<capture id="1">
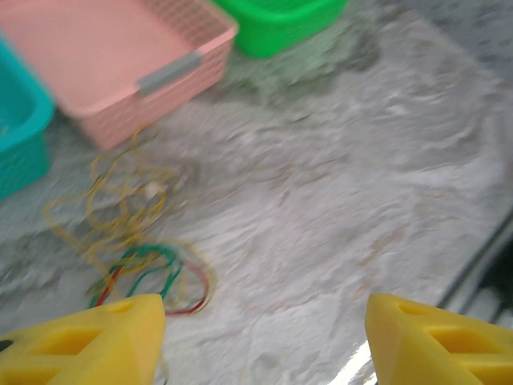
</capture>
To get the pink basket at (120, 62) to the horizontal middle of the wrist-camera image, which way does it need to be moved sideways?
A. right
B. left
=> A
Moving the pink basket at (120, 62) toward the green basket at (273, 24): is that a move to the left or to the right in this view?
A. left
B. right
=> B
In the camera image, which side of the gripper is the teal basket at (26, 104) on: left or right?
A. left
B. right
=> A
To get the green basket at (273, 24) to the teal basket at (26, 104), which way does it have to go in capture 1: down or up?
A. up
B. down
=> B
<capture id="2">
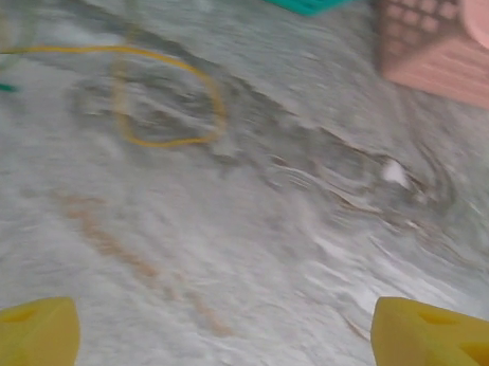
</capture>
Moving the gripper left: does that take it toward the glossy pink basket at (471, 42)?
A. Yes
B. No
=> B
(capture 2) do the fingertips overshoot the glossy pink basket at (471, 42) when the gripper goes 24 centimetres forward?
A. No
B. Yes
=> B
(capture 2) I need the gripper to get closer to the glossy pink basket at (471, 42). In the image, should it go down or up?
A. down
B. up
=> B
